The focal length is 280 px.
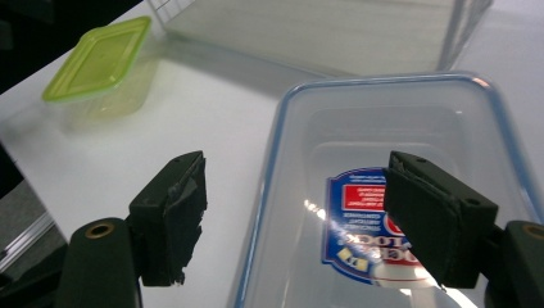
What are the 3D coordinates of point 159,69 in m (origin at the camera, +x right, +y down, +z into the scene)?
(-0.154, -0.115, 0.382)

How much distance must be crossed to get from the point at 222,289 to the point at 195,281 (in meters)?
0.022

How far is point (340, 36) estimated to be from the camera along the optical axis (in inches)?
11.96

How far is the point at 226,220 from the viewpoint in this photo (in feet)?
0.734

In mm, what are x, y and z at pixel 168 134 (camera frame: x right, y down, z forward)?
(-111, -21, 301)

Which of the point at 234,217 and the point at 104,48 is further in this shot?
the point at 104,48

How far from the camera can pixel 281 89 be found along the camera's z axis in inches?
11.82

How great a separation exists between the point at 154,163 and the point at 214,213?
0.312 feet

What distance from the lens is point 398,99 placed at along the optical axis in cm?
25.0

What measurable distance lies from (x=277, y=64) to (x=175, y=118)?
13.3 centimetres

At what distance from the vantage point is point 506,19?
10.76 inches

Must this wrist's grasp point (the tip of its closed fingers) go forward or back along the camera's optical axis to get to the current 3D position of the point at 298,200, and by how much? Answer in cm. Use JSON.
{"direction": "forward", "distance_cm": 10.6}

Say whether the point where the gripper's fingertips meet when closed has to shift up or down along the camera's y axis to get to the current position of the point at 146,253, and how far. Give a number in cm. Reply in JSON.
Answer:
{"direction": "down", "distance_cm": 1.8}

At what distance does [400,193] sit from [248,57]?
301mm

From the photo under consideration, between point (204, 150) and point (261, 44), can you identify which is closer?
point (204, 150)

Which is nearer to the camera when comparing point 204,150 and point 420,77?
point 420,77

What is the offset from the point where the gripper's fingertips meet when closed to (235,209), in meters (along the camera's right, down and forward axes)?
(-0.038, 0.039, 0.115)

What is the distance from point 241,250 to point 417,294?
11.7 centimetres

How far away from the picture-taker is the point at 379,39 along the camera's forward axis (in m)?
0.285

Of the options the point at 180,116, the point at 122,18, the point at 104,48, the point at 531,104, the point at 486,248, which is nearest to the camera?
the point at 486,248

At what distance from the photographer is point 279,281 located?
7.38 inches

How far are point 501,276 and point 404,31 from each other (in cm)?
28.1

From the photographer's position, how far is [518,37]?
0.257m

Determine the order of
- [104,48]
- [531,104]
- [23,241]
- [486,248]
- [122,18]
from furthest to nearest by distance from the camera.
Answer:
[23,241], [122,18], [104,48], [531,104], [486,248]

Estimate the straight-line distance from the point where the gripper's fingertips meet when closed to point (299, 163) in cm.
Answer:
12.8

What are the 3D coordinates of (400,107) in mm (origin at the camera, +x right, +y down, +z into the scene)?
(114, -41, 246)

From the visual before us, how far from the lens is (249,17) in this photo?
1.242ft
